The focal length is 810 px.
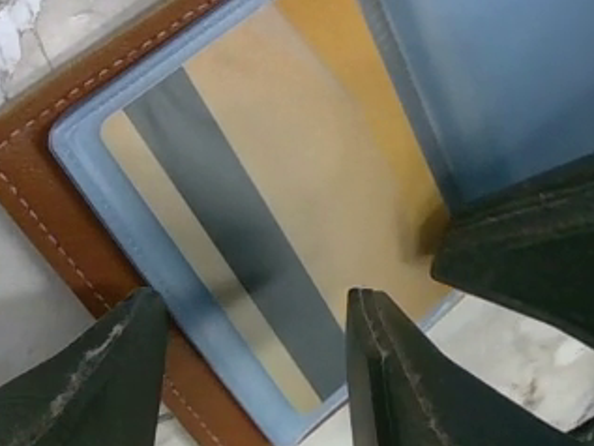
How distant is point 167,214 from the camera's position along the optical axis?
0.151m

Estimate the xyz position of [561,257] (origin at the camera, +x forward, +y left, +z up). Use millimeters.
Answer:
(159, -52, -7)

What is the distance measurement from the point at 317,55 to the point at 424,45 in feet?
0.083

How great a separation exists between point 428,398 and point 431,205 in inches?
3.69

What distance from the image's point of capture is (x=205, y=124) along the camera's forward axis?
149 mm

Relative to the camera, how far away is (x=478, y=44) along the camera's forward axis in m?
0.173

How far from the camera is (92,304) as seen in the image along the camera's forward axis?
15.4cm

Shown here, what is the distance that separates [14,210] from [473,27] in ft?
0.327

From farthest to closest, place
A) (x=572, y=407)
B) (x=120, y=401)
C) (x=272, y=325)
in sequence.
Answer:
(x=572, y=407)
(x=272, y=325)
(x=120, y=401)

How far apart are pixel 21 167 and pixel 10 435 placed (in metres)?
0.068

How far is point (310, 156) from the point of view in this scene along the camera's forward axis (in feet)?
0.531

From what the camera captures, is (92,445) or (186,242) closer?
(92,445)

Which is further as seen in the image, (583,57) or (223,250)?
(583,57)

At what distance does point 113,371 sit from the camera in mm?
103

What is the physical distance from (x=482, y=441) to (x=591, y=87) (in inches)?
5.36

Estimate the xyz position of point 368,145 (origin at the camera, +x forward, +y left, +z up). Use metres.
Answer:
(0.168, -0.015, 0.016)

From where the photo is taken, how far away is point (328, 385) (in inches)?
7.27

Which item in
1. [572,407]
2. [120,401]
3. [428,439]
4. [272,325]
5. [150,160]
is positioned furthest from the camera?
[572,407]

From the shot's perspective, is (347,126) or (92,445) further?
(347,126)

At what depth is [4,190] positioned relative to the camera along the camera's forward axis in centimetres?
13.9

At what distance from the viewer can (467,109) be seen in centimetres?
17.8

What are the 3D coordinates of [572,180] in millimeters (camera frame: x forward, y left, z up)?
(160, -55, 8)

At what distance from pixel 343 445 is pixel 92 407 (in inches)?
4.98
